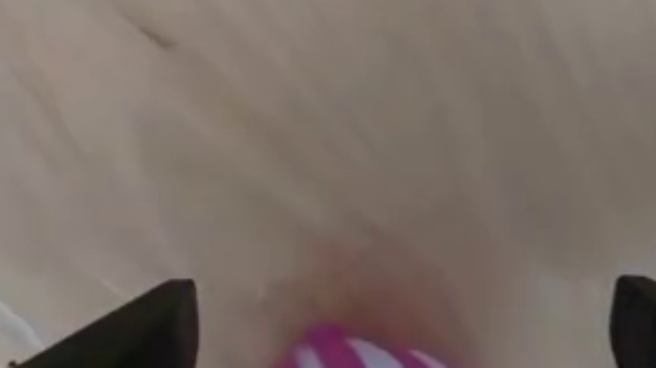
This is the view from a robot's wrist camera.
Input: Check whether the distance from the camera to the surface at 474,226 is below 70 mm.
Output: No.
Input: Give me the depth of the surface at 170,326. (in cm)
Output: 9.1
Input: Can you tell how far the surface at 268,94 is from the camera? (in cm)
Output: 11.7
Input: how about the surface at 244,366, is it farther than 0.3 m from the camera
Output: No.
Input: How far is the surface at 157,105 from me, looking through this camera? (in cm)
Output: 12.0
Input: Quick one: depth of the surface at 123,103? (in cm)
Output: 12.0
